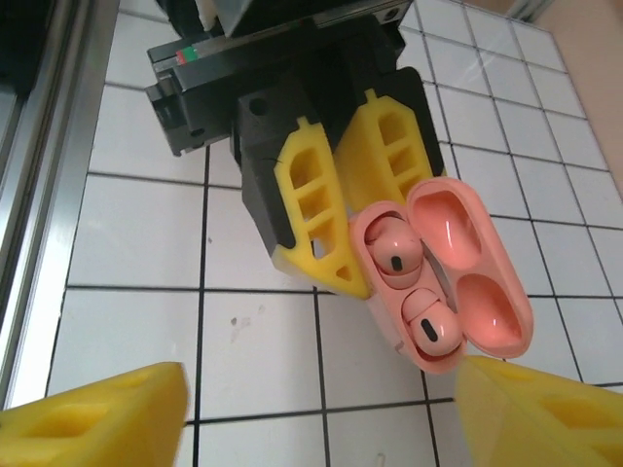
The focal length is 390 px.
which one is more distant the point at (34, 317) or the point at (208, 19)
The point at (34, 317).
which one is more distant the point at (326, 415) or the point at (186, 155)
The point at (186, 155).
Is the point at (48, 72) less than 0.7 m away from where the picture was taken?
Yes.
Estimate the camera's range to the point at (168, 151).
0.356 m.
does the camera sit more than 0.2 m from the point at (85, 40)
Yes.
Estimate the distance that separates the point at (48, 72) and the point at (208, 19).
0.324 m.
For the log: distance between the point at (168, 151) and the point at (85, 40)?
0.144 m.
